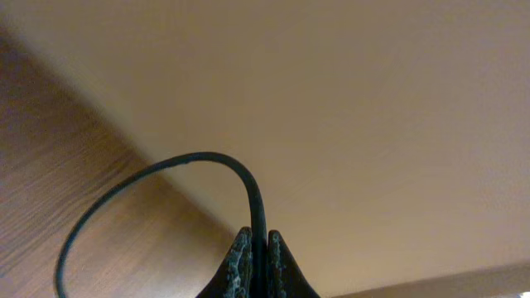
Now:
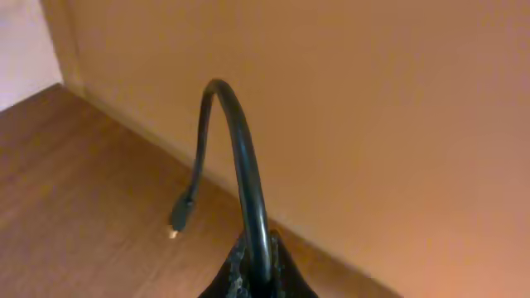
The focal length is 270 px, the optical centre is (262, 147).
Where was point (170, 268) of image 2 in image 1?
[14, 177]
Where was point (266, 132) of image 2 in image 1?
[156, 58]
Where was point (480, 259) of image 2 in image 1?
[321, 211]
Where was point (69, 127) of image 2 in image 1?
out of view
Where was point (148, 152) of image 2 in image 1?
[25, 61]
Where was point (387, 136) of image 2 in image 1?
[258, 76]
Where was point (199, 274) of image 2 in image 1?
[51, 190]
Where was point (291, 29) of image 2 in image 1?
out of view
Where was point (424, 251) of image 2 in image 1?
[281, 203]
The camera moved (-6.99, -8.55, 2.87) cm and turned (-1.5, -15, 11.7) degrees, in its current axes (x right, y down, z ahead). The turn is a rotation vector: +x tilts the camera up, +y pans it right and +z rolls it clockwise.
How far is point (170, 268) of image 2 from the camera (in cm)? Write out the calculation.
In image 1: (14, 177)
Lens distortion: small
With the camera's turn undone = (14, 177) rotated by (1.5, 15, -11.7) degrees = (129, 200)
Disparity in y = 200 - 268 = -68 px
Pixels from centre = 200 - 147 = 53 px
Depth = (focal length · move down - pixels from centre · move ahead) / disparity = (270 · (-8.55) - 53 · 2.87) / (-68) = (-2308.5 - 152.11) / (-68) = -2460.61 / (-68) = 36.2 cm
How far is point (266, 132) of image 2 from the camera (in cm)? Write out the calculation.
In image 1: (156, 58)
Lens distortion: small
With the camera's turn undone = (156, 58) rotated by (1.5, 15, -11.7) degrees = (215, 72)
Disparity in y = 72 - 132 = -60 px
Pixels from centre = 72 - 147 = -75 px
Depth = (focal length · move down - pixels from centre · move ahead) / disparity = (270 · (-8.55) - (-75) · 2.87) / (-60) = (-2308.5 - (-215.25)) / (-60) = -2093.25 / (-60) = 34.9 cm
